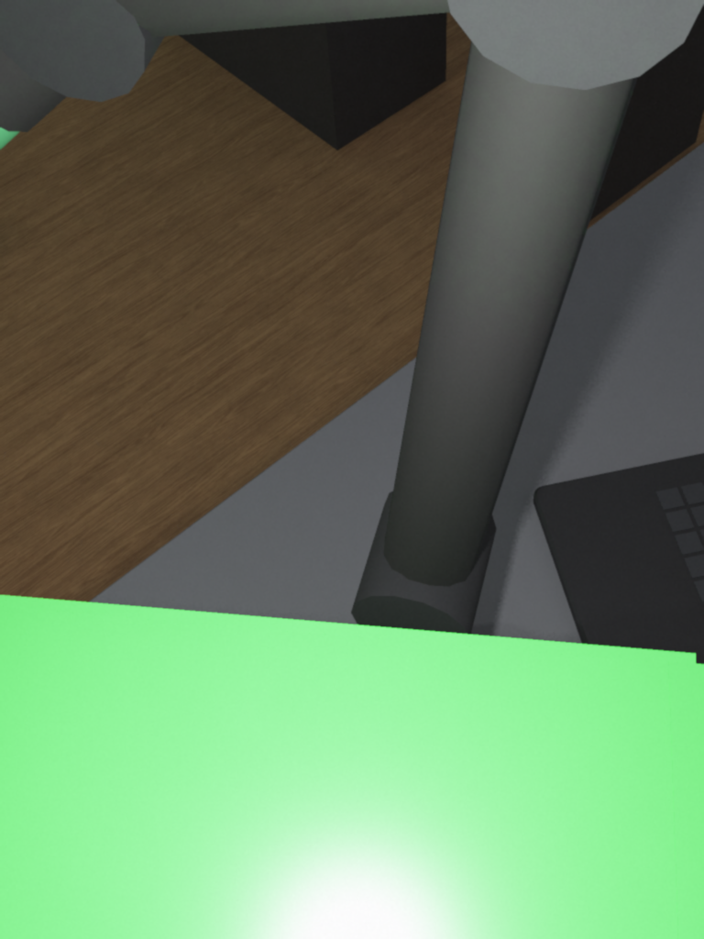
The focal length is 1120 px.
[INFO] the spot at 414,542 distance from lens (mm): 541
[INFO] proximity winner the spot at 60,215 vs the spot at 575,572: spot at 575,572
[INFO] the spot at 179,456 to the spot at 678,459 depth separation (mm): 1083
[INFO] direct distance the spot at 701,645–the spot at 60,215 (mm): 1834
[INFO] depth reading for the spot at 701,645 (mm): 752
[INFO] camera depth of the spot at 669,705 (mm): 324
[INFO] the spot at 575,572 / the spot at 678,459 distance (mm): 126
